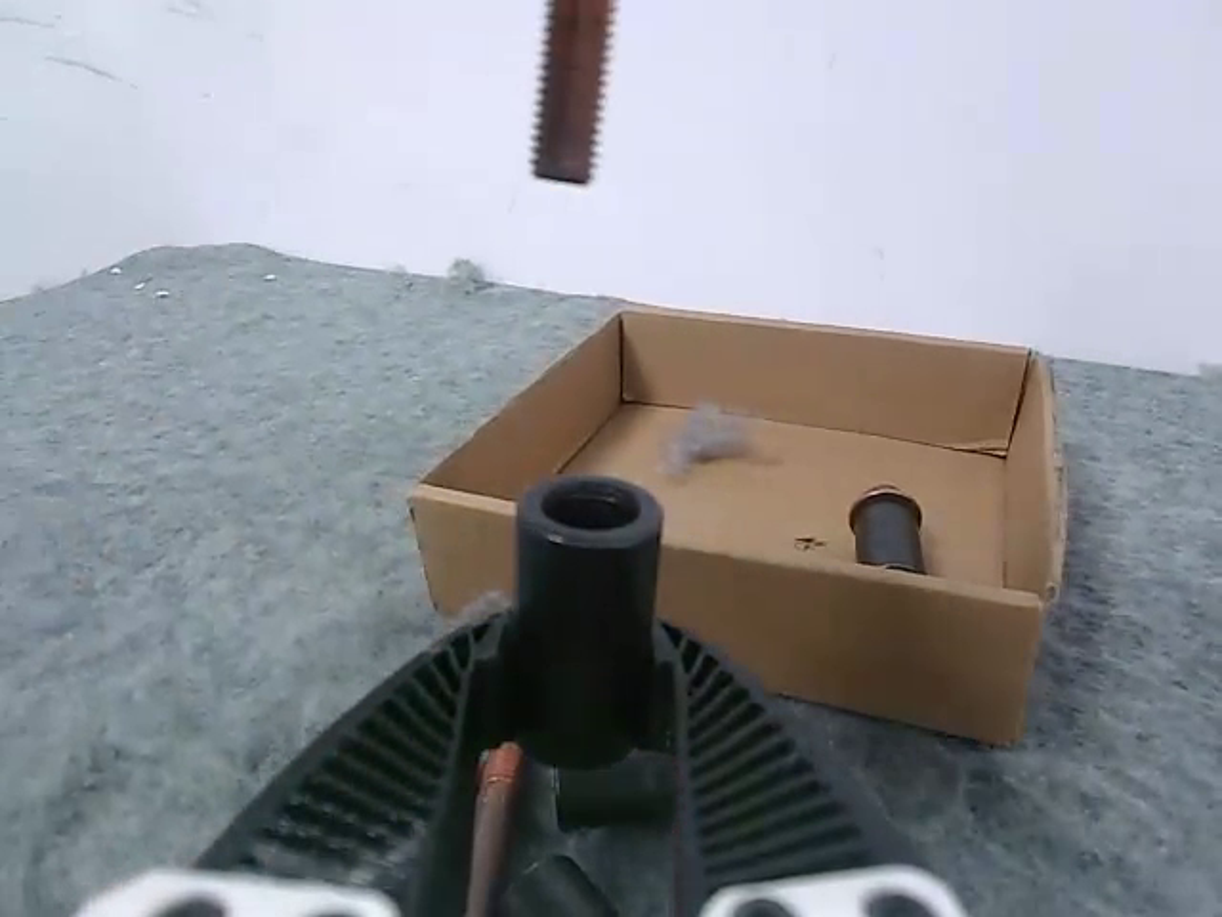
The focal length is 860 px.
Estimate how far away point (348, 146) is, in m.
0.534
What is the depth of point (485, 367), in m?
0.407
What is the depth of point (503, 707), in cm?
11.2
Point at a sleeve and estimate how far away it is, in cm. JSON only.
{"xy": [587, 575], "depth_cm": 10.2}
